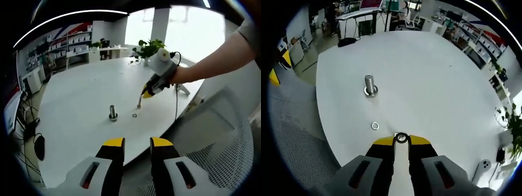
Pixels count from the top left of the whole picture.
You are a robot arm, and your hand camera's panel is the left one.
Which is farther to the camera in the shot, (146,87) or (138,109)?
(138,109)

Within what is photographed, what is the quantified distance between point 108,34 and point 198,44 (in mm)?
4892

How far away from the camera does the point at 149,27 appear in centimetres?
252.1

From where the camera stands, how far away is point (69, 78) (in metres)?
0.611

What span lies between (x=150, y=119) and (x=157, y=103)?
118 millimetres

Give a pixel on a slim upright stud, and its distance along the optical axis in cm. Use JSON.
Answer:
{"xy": [139, 103], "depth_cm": 39.3}

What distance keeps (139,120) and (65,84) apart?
2.155 feet

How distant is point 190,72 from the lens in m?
0.222

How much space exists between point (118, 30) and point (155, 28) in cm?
262.5

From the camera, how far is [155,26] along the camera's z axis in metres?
2.058

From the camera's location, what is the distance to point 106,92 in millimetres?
478

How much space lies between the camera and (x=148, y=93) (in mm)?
319

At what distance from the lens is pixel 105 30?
3.732m

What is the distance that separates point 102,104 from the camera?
40.0cm

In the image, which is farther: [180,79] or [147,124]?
[147,124]

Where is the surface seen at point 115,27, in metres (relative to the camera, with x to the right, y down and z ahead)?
(-1.193, -4.159, 3.592)

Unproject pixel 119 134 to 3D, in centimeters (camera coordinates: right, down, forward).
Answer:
(-6.1, 12.4, 28.9)

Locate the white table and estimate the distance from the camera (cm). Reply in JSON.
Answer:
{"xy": [81, 90], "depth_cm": 47.8}
